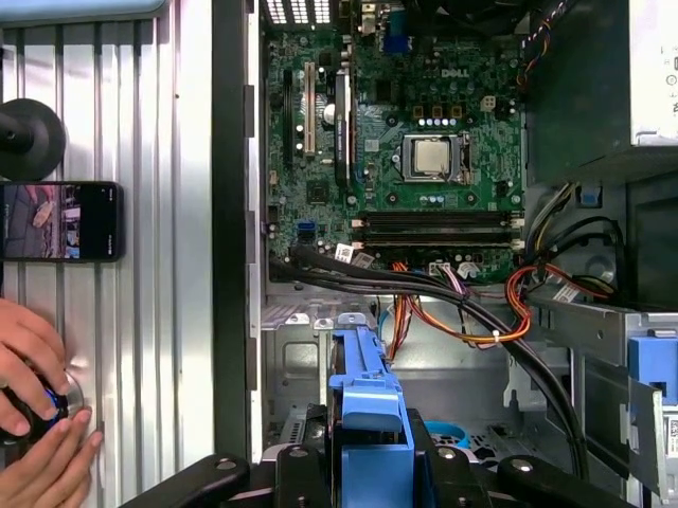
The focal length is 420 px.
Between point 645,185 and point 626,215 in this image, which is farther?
point 626,215

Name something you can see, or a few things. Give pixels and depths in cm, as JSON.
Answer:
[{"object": "phone", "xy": [63, 221], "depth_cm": 40.6}]

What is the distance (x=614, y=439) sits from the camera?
26.8 centimetres

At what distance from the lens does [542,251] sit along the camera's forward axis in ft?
1.27

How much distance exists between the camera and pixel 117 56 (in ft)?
1.37

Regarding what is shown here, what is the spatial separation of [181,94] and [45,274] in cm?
22.8

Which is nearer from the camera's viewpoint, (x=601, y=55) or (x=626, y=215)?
(x=601, y=55)

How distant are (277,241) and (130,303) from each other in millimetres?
164

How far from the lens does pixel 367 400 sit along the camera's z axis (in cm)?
12.1

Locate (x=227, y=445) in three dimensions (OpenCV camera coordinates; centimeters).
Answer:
(-6.6, 10.9, 24.4)

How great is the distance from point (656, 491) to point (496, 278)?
0.20m

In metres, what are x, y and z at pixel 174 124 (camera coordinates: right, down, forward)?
(-0.166, -0.136, 0.418)

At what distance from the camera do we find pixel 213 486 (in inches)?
3.68

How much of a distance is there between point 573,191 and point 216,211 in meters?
0.34

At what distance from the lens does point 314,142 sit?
388 mm

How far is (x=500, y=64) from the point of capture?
399 mm

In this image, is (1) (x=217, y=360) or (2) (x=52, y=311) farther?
(2) (x=52, y=311)

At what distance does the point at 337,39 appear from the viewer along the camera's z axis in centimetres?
40.0
